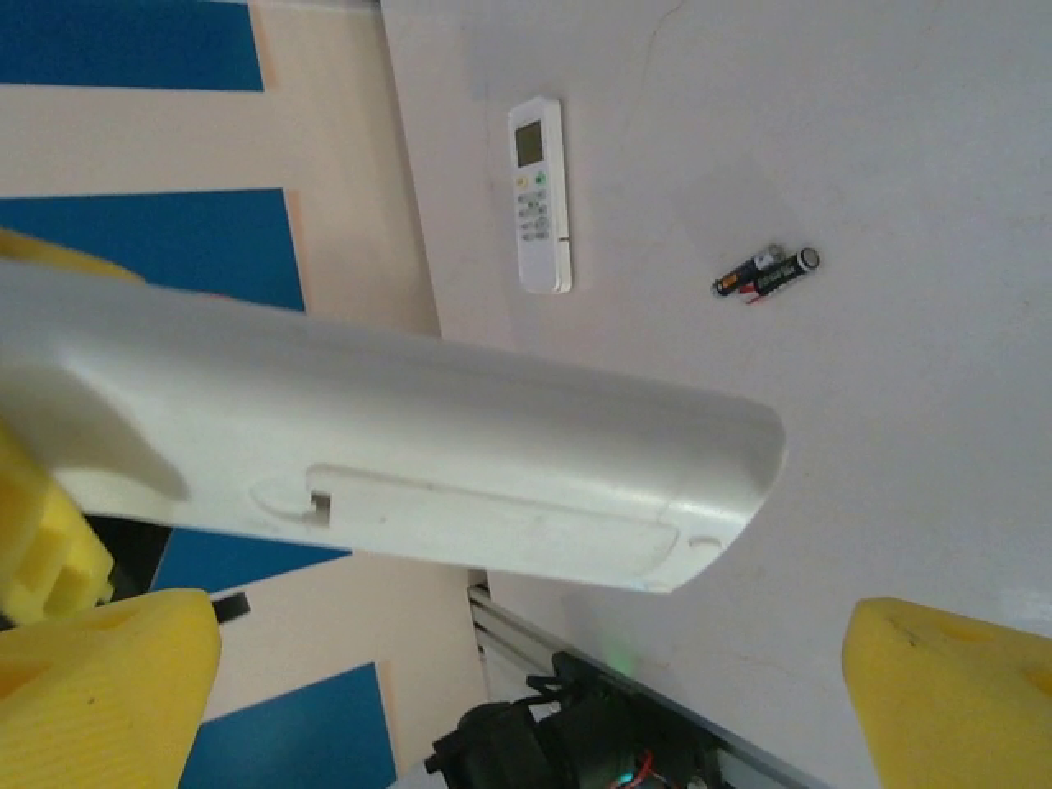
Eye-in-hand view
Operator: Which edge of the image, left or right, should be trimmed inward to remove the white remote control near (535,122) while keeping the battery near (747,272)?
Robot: Left.
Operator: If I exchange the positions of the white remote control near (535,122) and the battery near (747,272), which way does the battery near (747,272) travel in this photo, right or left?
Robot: Left.
